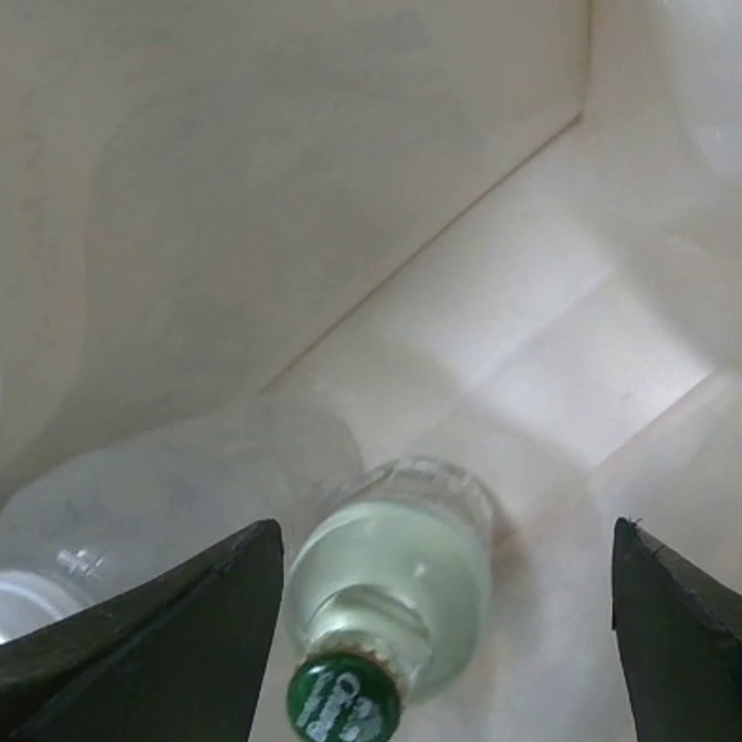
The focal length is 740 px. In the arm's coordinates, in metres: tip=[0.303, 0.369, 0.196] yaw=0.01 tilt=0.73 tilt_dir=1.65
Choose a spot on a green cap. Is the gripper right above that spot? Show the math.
Green cap: at (344, 703)
Going straight down, the gripper lands at: (487, 429)
Offset right in the picture: about -0.024 m
Offset up in the picture: about -0.044 m
Picture right, in the arm's axes = (cos(yaw), sin(yaw)) = (cos(0.01), sin(0.01)) = (1.000, 0.010)
Picture up, in the arm's axes = (-sin(yaw), cos(yaw)) = (-0.010, 1.000)
Move = offset right * picture right + offset up * picture up = -0.024 * (1.000, 0.010) + (-0.044) * (-0.010, 1.000) = (-0.024, -0.044) m
Goal = tip + move = (0.303, 0.369) + (-0.024, -0.044) = (0.279, 0.325) m
Length of the move = sqrt((-0.024)^2 + (-0.044)^2) = 0.050 m
Lined up (within 0.02 m)? 0.050 >= 0.02, so no
